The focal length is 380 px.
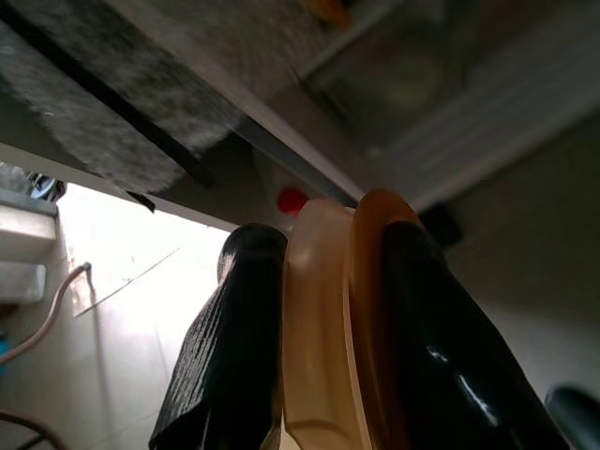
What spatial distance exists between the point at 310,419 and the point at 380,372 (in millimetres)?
19

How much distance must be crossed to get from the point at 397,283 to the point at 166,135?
0.22 m

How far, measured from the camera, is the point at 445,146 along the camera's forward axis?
637 millimetres

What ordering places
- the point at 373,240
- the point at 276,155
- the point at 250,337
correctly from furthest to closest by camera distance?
the point at 276,155, the point at 373,240, the point at 250,337

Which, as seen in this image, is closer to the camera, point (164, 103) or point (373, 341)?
point (373, 341)

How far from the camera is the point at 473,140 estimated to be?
2.023ft

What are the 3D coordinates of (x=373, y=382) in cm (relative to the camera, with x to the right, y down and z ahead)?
(1.2, 2.7, 6.5)

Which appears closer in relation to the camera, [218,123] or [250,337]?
[250,337]

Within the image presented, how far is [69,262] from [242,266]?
1.44m

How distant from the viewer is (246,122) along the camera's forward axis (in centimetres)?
28.9

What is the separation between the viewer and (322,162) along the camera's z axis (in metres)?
0.41

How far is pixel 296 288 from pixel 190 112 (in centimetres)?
20.2

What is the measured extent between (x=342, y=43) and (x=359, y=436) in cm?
44.5

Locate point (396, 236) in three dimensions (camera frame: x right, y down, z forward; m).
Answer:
(0.020, 0.002, 0.082)

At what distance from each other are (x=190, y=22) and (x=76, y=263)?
1.30 meters

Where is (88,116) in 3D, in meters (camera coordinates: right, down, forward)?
(-0.125, -0.063, 0.220)

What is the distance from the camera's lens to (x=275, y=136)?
13.06 inches

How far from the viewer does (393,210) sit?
102 millimetres

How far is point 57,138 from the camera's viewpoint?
0.24m

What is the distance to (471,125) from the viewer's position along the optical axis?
623mm

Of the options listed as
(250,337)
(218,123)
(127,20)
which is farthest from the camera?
(218,123)

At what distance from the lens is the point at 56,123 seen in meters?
0.23

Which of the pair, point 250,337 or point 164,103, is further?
point 164,103
